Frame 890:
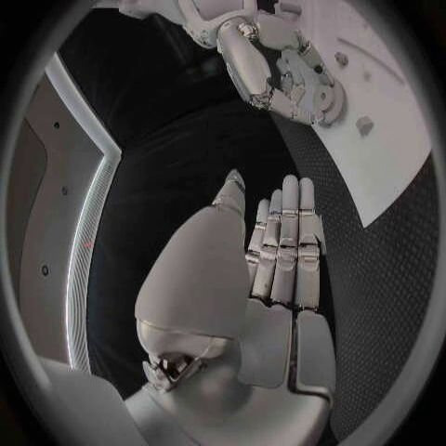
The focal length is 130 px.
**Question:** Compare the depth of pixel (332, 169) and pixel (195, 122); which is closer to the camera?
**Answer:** Pixel (332, 169)

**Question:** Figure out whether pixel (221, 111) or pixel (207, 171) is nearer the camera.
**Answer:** Pixel (207, 171)

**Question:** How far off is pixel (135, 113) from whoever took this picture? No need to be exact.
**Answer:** Roughly 106 cm

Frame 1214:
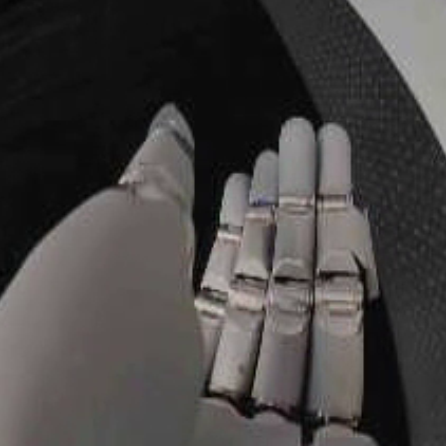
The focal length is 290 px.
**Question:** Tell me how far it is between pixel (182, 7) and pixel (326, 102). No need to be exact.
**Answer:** Roughly 82 cm

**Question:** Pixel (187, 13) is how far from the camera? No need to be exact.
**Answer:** Roughly 91 cm

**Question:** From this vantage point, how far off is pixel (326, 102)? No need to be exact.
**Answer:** Roughly 32 cm

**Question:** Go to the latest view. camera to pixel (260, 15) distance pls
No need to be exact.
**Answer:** Roughly 90 cm

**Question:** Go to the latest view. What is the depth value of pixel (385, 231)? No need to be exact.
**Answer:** Roughly 26 cm

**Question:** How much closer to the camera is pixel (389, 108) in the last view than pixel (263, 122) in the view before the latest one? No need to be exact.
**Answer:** 67 cm

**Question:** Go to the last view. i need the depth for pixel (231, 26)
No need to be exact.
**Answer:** Roughly 89 cm

